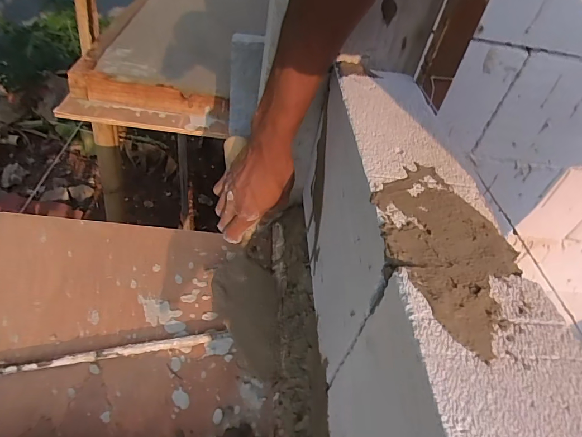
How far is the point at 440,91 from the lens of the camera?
0.429m

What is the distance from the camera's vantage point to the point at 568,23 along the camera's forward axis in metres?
0.578

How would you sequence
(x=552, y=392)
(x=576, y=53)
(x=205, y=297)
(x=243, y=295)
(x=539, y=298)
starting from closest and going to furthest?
(x=552, y=392), (x=539, y=298), (x=243, y=295), (x=205, y=297), (x=576, y=53)

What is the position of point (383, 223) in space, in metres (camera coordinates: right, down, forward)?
(0.064, 0.004, 0.258)

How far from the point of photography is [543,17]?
0.564 meters

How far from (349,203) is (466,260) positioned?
0.364 ft

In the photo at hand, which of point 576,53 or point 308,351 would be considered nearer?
point 308,351

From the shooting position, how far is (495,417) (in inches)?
6.71

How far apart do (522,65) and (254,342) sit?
23.78 inches

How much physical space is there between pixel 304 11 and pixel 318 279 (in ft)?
0.894

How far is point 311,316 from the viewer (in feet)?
1.414

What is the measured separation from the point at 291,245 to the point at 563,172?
63.0 cm

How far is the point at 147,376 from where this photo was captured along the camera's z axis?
44.6cm

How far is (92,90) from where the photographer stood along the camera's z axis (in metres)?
0.844

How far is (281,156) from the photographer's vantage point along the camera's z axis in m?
0.425

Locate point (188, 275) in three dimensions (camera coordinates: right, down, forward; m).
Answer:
(-0.154, 0.086, 0.560)

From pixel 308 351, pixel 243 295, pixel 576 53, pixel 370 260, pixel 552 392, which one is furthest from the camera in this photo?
pixel 576 53

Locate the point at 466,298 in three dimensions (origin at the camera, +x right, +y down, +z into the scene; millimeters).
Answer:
(102, 47, 217)

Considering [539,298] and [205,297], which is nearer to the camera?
[539,298]

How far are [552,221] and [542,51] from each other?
430mm

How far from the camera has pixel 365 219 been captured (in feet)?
0.932

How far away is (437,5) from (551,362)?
14.67 inches
